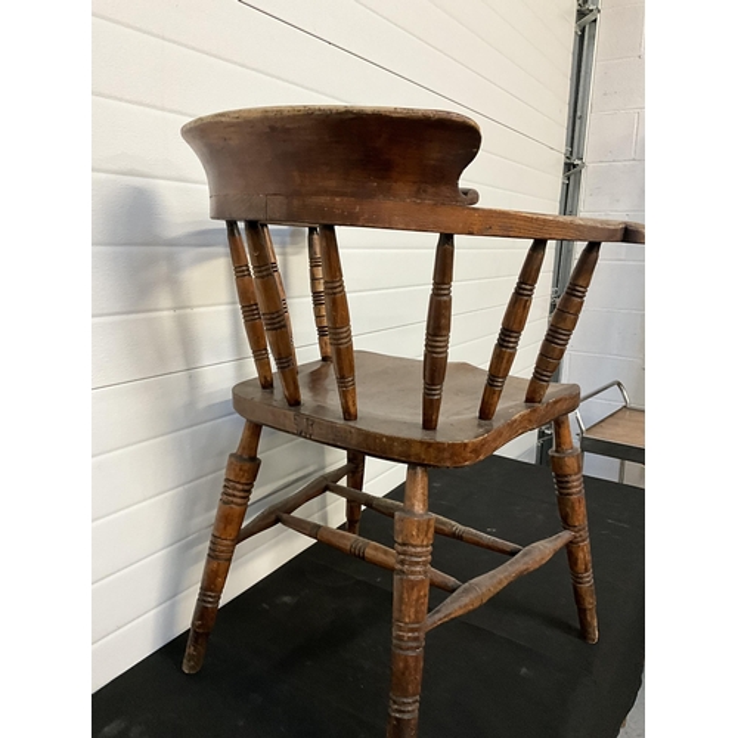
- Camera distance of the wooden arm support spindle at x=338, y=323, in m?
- Maybe 1.192 meters.
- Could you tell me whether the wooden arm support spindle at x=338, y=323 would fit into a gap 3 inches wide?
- Yep
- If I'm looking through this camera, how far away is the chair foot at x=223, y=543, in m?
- The depth is 1.407 meters.
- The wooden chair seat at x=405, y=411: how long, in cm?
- Around 48.4 centimeters long.
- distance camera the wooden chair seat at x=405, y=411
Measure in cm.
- 134.8 centimeters, roughly.
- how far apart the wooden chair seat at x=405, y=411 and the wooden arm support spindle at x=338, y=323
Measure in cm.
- 21.6 centimeters or so.
